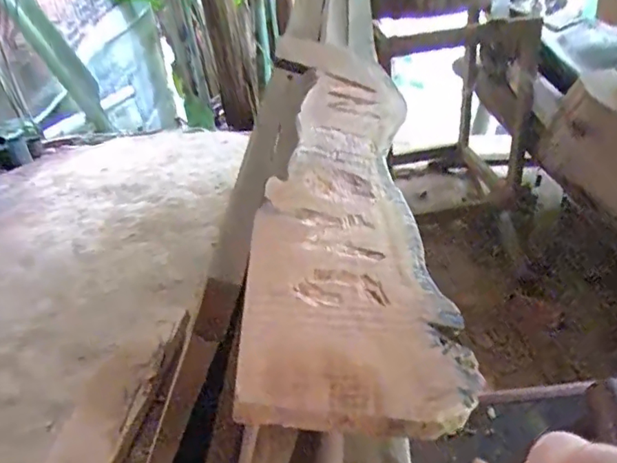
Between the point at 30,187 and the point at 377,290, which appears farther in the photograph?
the point at 30,187

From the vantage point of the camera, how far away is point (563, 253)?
148.0cm

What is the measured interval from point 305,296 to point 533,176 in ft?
5.702

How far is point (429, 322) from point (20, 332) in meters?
1.417

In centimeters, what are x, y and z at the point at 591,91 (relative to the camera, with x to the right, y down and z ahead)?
(70.0, -34.4, 132.0)

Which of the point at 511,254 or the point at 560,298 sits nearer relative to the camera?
the point at 560,298

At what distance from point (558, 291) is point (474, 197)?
0.515 m

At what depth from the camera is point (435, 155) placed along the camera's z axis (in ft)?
6.988

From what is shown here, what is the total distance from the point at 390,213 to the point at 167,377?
1011 millimetres

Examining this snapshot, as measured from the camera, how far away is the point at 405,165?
6.915ft

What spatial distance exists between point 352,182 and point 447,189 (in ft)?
5.052

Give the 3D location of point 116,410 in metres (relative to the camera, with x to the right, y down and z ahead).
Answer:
(-0.431, 0.403, 1.202)

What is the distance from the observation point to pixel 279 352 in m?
0.282

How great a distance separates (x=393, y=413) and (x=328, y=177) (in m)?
0.217

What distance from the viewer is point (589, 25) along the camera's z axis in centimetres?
151.4

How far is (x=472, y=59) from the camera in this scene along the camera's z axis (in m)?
1.761

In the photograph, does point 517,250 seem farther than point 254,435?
Yes

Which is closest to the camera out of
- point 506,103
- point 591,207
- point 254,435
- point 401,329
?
point 401,329

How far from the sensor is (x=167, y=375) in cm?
127.6

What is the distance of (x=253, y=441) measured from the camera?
0.933 metres

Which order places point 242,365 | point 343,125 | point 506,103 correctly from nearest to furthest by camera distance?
point 242,365 < point 343,125 < point 506,103

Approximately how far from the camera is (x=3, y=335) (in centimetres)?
142.5

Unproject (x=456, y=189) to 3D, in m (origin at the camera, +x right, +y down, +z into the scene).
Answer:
(0.528, -0.149, 1.910)
